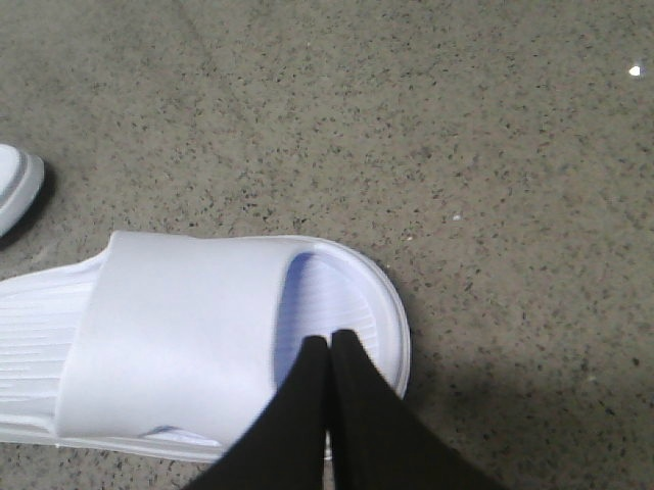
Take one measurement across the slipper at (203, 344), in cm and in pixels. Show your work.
True size ≈ 9.2 cm
Edges: (201, 461), (206, 239)
Apparent size = sqrt((206 - 201)^2 + (461 - 239)^2) = 222 px
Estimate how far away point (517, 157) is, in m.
0.25
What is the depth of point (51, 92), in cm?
40.0
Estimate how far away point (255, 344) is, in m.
0.19
